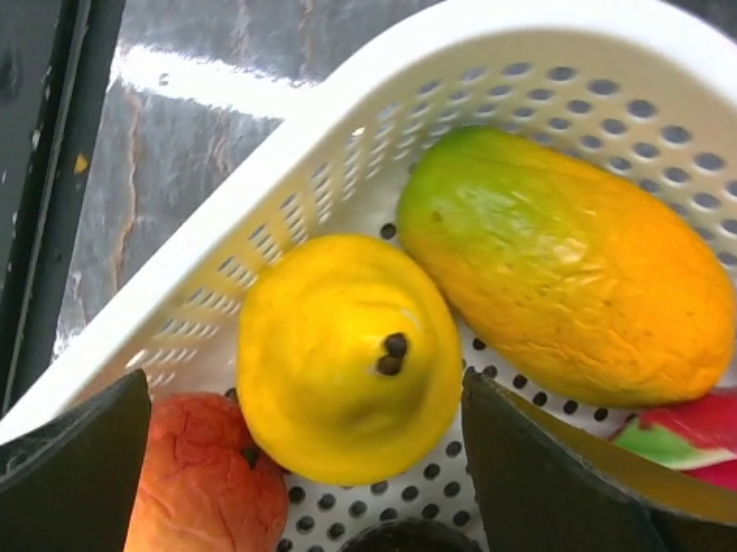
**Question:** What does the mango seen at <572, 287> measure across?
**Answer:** about 6.1 centimetres

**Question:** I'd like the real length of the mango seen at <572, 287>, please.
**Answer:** about 10.8 centimetres

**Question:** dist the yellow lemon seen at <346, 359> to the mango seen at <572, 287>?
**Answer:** about 7.0 centimetres

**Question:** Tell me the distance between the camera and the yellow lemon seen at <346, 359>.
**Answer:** about 13.6 centimetres

